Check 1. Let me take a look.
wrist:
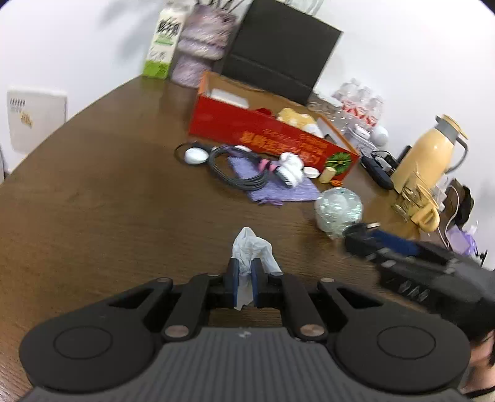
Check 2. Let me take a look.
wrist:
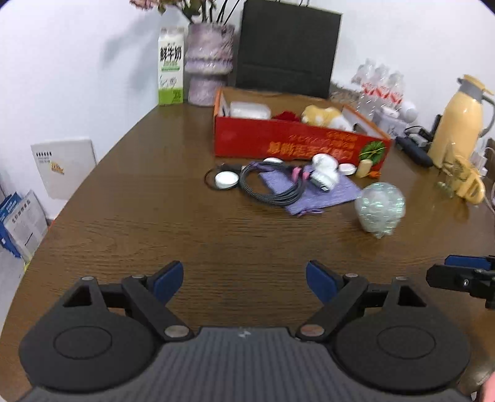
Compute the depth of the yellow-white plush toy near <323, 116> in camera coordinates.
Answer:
48.5 centimetres
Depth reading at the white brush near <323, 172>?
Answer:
29.7 centimetres
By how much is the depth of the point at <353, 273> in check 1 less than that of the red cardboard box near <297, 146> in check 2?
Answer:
9.5 centimetres
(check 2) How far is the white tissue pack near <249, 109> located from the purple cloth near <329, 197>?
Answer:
27.7 centimetres
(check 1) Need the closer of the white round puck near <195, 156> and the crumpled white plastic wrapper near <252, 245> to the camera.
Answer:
The crumpled white plastic wrapper
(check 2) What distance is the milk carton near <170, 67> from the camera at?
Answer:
51.9 centimetres
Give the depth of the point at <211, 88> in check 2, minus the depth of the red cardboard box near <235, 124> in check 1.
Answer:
20.8 centimetres
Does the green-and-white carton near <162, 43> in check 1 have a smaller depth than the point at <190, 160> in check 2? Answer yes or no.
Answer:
No
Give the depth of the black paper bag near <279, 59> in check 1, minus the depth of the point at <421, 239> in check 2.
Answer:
25.4 centimetres
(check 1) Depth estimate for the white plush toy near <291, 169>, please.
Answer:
32.2 centimetres
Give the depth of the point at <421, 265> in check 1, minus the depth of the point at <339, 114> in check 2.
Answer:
-35.1 centimetres
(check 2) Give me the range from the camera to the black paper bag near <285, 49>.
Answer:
48.2 centimetres
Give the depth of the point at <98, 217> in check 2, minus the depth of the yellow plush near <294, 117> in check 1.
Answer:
-27.9 centimetres
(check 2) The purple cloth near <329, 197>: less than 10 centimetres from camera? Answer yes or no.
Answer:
No
